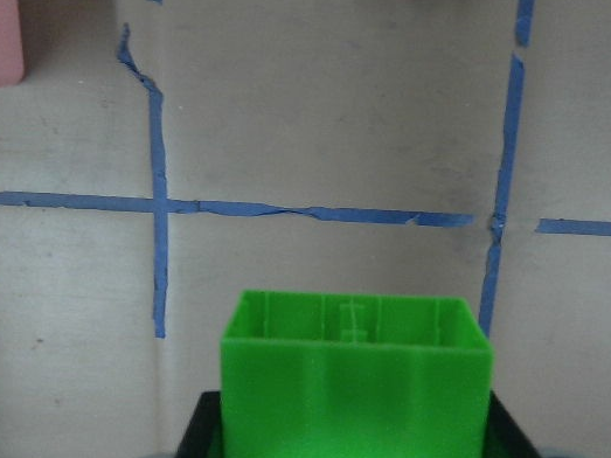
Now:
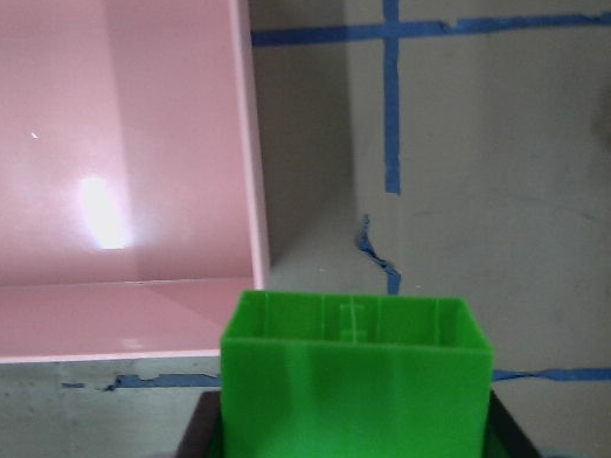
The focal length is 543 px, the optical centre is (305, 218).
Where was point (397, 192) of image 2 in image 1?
[159, 1]
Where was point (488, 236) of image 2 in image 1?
[253, 58]
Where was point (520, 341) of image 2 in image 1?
[284, 175]
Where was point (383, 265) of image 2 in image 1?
[144, 81]
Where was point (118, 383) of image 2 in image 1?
out of view
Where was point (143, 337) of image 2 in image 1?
out of view
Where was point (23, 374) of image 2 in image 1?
out of view
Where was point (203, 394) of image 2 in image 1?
on the gripper
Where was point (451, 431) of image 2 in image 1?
moved
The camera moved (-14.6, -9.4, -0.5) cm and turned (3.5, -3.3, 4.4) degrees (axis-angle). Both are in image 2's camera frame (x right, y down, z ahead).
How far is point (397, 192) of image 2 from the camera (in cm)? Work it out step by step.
In image 1: (159, 1)
Lens distortion: small
Without the rotation = (159, 1) rotated by (-3.5, 3.3, -4.4) degrees = (180, 51)
Parallax in x = 180 - 397 = -217 px
Pixels from centre = 180 - 305 = -125 px
Depth = (focal length × move right - pixels from centre × move ahead) / parallax = (543 × (-14.6) - (-125) × (-0.5)) / (-217) = (-7927.8 - 62.5) / (-217) = -7990.3 / (-217) = 36.8 cm
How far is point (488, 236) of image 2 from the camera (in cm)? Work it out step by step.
In image 1: (253, 58)
Lens distortion: small
Without the rotation = (253, 58) rotated by (-3.5, 3.3, -4.4) degrees = (274, 97)
Parallax in x = 274 - 488 = -214 px
Pixels from centre = 274 - 305 = -31 px
Depth = (focal length × move right - pixels from centre × move ahead) / parallax = (543 × (-14.6) - (-31) × (-0.5)) / (-214) = (-7927.8 - 15.5) / (-214) = -7943.3 / (-214) = 37.1 cm
